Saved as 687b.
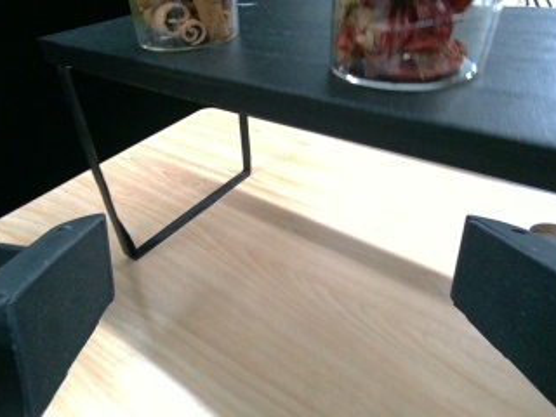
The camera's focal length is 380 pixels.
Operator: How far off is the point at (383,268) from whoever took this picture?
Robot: ~0.318 metres
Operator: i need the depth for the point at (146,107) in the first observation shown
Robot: ~0.622 metres
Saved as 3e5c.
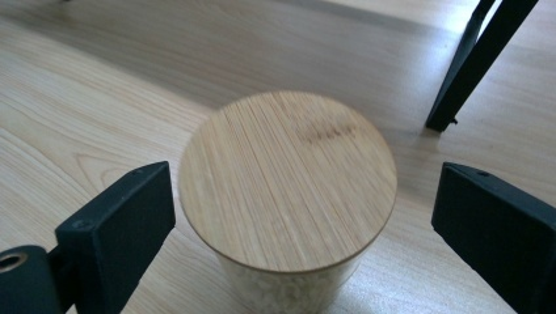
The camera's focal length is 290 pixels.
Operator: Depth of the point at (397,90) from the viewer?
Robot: ~0.222 metres
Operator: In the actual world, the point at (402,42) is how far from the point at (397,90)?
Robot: ~0.072 metres
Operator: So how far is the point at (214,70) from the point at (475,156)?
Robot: ~0.206 metres
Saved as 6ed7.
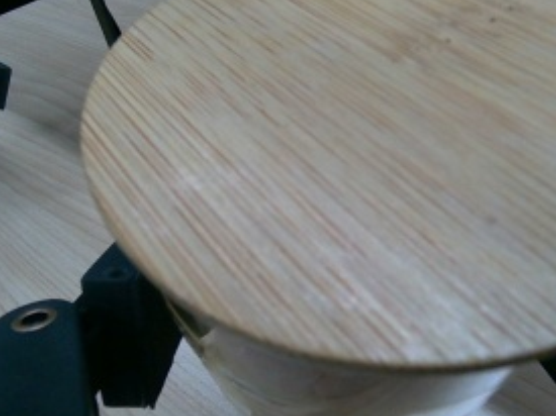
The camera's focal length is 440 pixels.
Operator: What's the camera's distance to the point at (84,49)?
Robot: ~0.327 metres
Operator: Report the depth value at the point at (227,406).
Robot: ~0.148 metres
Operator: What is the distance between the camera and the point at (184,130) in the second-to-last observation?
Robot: ~0.206 metres
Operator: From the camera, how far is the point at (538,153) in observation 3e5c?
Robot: ~0.183 metres
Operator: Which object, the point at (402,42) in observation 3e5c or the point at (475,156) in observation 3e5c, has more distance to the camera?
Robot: The point at (402,42) in observation 3e5c
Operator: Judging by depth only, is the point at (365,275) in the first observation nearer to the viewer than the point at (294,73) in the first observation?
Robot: No
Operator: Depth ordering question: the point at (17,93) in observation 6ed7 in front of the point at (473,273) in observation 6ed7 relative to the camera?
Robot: No
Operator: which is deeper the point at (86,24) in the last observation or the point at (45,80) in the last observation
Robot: The point at (86,24) in the last observation
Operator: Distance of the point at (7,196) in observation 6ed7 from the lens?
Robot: ~0.225 metres
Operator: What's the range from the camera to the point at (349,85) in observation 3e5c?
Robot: ~0.226 metres
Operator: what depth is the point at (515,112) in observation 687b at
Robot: ~0.137 metres
